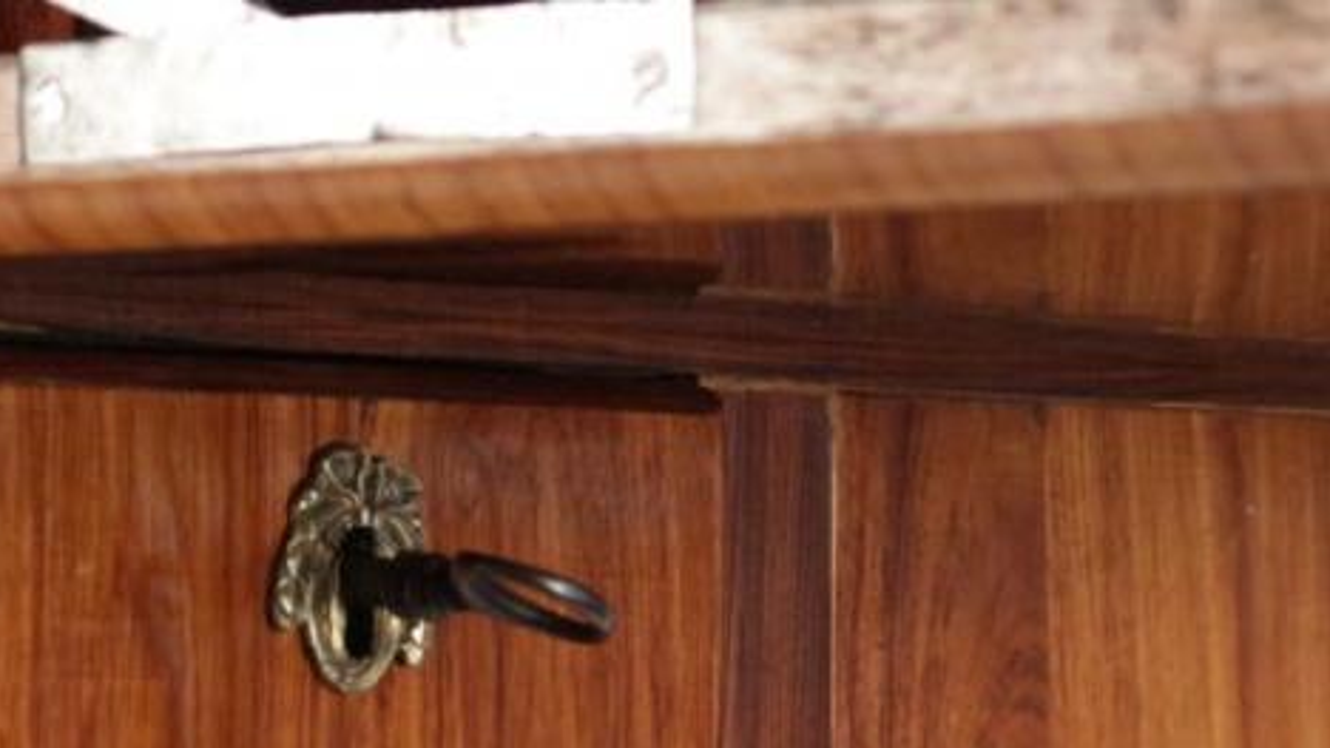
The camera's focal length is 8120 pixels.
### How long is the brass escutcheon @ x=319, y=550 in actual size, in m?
about 0.05 m

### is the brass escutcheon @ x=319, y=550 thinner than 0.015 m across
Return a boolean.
false

